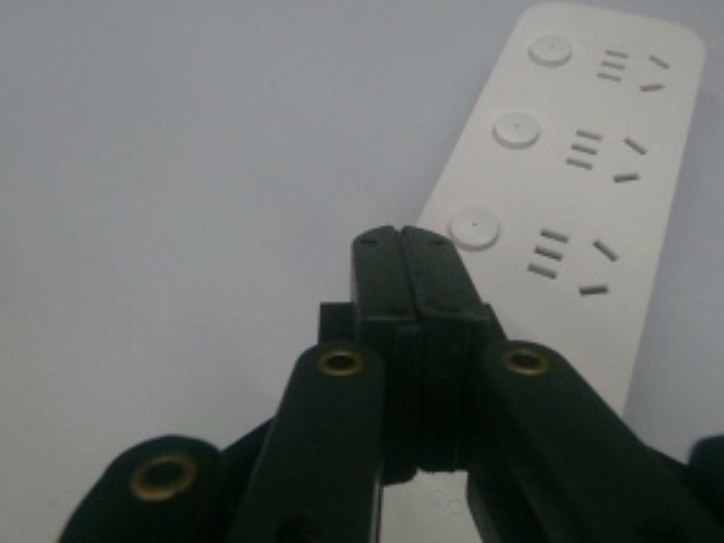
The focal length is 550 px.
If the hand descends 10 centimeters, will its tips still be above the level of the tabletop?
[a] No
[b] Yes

[a] No

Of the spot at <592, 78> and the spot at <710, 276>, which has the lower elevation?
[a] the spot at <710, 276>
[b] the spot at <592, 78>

[a] the spot at <710, 276>

